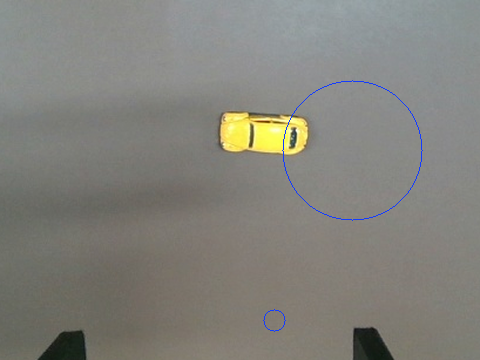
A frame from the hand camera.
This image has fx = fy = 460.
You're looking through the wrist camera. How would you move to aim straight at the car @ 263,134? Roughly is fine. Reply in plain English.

The end effector points straight at the car @ 263,134 after shifting 0.03 m right and 0.06 m up.

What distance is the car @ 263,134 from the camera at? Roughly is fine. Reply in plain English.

The camera sees the car @ 263,134 at a depth of 0.54 m.

